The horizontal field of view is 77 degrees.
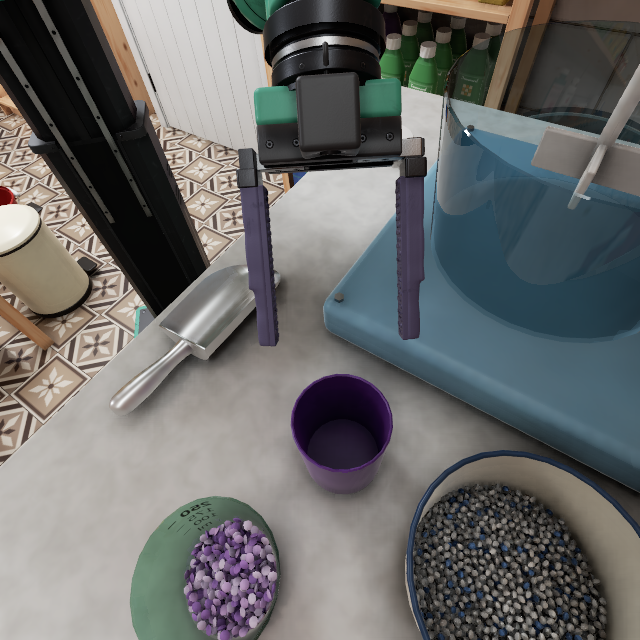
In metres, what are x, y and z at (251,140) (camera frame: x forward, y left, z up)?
(2.024, 0.348, 0.912)

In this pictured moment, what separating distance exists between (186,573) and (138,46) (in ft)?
7.995

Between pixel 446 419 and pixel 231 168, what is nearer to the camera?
pixel 446 419

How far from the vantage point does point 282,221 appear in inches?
20.63

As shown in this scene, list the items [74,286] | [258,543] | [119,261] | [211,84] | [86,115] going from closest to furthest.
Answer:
[258,543] < [86,115] < [119,261] < [74,286] < [211,84]

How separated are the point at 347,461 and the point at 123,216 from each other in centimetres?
71.7

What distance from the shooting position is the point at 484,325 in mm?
357

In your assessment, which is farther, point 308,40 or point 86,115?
point 86,115

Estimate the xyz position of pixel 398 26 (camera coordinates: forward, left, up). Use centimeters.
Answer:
(129.5, -25.5, 95.4)

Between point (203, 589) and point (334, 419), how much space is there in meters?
0.163

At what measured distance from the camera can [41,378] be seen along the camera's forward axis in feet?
4.674

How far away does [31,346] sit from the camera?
1506mm

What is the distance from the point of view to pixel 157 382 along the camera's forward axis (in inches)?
14.61

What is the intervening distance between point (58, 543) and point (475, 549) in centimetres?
32.7

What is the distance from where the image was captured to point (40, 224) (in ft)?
4.518

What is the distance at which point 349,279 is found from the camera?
396mm

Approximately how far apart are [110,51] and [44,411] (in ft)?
3.907

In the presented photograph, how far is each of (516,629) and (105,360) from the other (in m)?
1.499

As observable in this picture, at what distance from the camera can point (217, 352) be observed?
0.416 metres

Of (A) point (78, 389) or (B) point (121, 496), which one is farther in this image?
(A) point (78, 389)

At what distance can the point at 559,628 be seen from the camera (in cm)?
26.0

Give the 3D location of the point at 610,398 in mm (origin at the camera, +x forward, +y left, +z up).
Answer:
(313, -228, -62)

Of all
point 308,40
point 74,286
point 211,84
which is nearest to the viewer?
point 308,40
